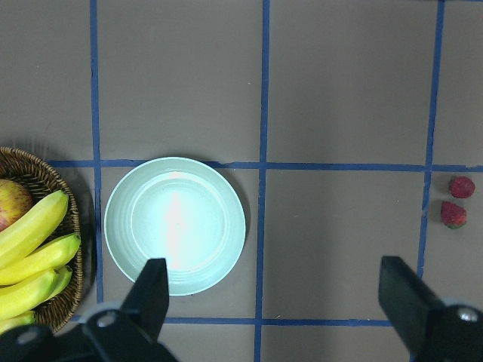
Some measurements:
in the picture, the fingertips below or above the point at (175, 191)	Below.
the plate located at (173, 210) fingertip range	15 in.
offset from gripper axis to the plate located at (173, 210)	Left: 5 in / down: 3 in.
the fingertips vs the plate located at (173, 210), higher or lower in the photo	Lower.
